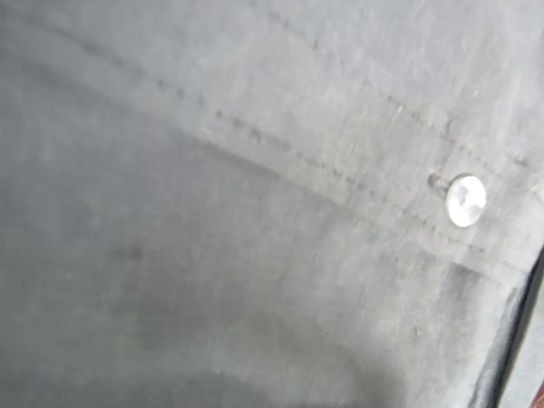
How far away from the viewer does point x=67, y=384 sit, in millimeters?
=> Estimated at 86 millimeters.
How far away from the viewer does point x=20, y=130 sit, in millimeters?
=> Estimated at 77 millimeters.
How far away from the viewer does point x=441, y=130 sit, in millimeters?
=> Estimated at 87 millimeters.
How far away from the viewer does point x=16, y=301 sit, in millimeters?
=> Estimated at 82 millimeters.
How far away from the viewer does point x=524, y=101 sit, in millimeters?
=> Estimated at 90 millimeters.
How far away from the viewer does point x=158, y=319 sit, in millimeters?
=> Estimated at 89 millimeters.
